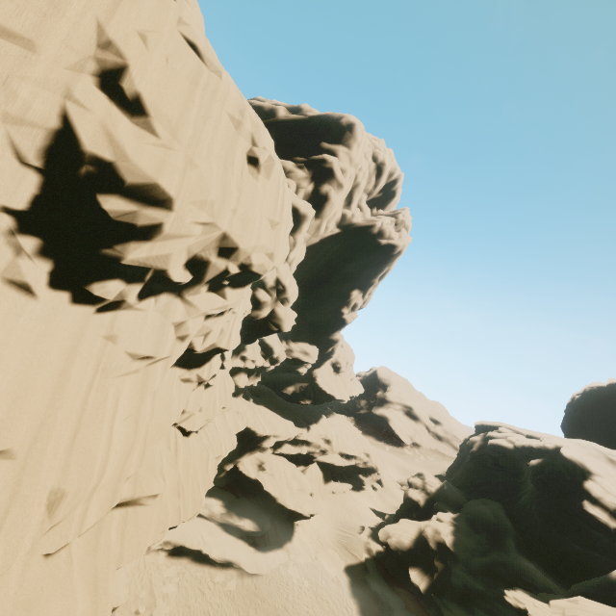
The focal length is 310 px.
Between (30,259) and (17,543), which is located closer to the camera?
(17,543)

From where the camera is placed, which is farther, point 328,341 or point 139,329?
point 328,341

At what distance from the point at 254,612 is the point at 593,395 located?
183 ft

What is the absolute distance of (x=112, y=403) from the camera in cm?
855

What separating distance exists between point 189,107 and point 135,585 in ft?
101

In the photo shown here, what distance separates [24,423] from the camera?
6367 mm

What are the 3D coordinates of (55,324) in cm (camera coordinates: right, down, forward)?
(-631, 42, 769)

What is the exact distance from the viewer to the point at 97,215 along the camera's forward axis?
833 centimetres

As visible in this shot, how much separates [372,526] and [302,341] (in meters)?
25.1

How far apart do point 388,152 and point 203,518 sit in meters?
45.9

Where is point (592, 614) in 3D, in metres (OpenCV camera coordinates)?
(16.92, 18.24, 18.33)

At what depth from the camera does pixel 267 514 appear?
31828mm

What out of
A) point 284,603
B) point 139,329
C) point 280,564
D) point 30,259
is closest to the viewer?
point 30,259

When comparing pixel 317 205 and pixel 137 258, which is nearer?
pixel 137 258

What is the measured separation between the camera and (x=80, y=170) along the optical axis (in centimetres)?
809

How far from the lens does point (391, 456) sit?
7806 cm

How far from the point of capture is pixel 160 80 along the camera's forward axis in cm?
962

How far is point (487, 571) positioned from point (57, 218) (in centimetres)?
3700

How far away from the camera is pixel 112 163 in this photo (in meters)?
8.43

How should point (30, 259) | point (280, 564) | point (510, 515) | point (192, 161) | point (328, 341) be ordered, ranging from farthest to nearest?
point (328, 341) → point (510, 515) → point (280, 564) → point (192, 161) → point (30, 259)

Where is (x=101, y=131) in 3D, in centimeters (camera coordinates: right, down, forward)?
(-560, -479, 835)

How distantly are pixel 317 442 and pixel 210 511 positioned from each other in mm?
19501

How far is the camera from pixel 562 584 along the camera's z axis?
27.3m
